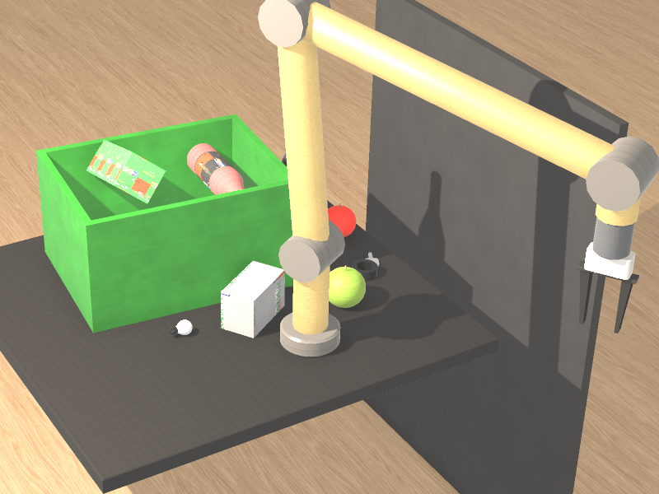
* **the bottle at <213, 170> observed depth (centimetres):** 268
* **the bulb at <182, 328> / the bottle at <213, 170> distance (centimetres):** 33
* **the bulb at <182, 328> vs pixel <25, 185> nearer:** bulb at <182, 328>
* **nearest to cam (the box at <126, 170>|pixel <399, 73>):** pixel <399, 73>
* **viewer distance to pixel <634, 246> (centimetres):** 419
* **pixel <580, 123> camera depth (centimetres):** 254
